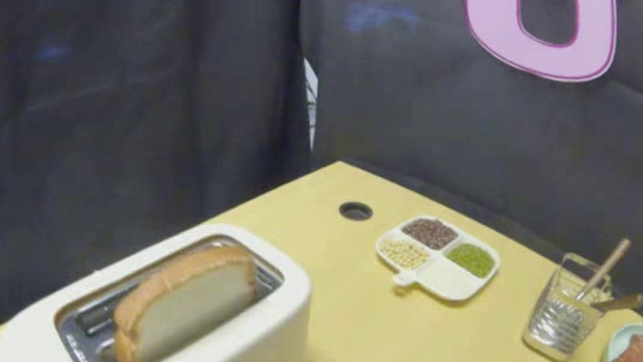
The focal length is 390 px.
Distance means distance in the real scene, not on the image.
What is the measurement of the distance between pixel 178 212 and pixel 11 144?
0.39 m

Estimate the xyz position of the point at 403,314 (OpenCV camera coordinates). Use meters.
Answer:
(0.104, 0.180, 0.446)

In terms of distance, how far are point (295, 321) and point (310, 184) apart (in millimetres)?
517

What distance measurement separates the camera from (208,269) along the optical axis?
18.8 cm

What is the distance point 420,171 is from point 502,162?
0.604 ft

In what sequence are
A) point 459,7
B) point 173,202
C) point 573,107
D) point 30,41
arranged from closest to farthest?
point 30,41
point 573,107
point 459,7
point 173,202

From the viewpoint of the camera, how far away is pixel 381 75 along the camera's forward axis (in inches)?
30.95

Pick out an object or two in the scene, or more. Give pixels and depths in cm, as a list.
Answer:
- tan bread slice (186, 306): 18.5 cm

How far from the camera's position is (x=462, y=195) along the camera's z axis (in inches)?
30.30

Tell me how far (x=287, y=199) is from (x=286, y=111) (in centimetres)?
32.8

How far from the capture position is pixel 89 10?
1.725ft

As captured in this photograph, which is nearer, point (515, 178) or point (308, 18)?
point (515, 178)

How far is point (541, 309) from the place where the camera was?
0.40 metres

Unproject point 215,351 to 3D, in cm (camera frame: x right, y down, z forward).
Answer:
(-5.7, 10.6, 19.0)

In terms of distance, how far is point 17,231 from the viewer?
1.780ft

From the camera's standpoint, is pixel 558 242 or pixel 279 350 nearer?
pixel 279 350

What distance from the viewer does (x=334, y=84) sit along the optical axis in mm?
859

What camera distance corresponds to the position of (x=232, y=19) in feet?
2.39
